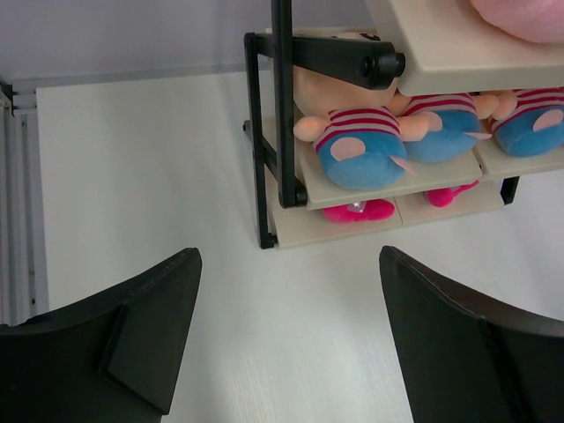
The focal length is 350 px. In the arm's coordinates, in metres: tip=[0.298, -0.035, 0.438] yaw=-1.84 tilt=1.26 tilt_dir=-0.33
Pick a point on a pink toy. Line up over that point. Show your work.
Pink toy: at (535, 21)
Going straight down, the gripper lands at: (241, 324)
Gap right in the picture ≈ 0.129 m
Gap up in the picture ≈ 0.128 m
Picture right, in the arm's axes = (cos(yaw), sin(yaw)) = (cos(-1.84), sin(-1.84)) = (-0.266, -0.964)
Picture up, in the arm's axes = (-sin(yaw), cos(yaw)) = (0.964, -0.266)
Move = gap right × picture right + gap up × picture up = 0.129 × (-0.266, -0.964) + 0.128 × (0.964, -0.266) = (0.089, -0.158) m
Target = tip + move = (0.298, -0.035) + (0.089, -0.158) = (0.387, -0.193) m
Length of the move = √(0.089² + (-0.158)²) = 0.181 m
Lined up before moving (within 0.02 m)? 0.181 ≥ 0.02, so no
